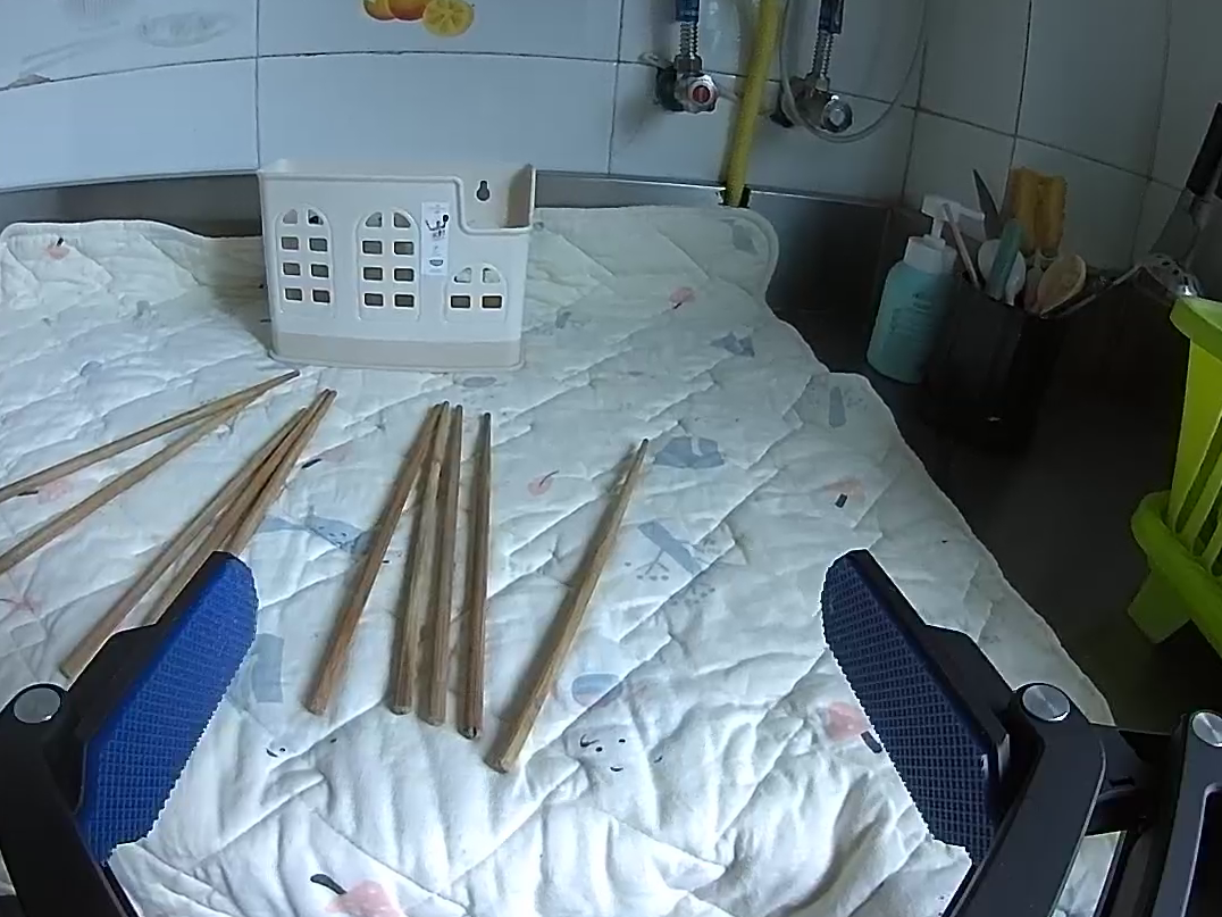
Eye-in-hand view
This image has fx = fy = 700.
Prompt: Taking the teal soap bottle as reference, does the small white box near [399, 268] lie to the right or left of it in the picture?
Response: Left.

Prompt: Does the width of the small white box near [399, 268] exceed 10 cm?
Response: Yes.

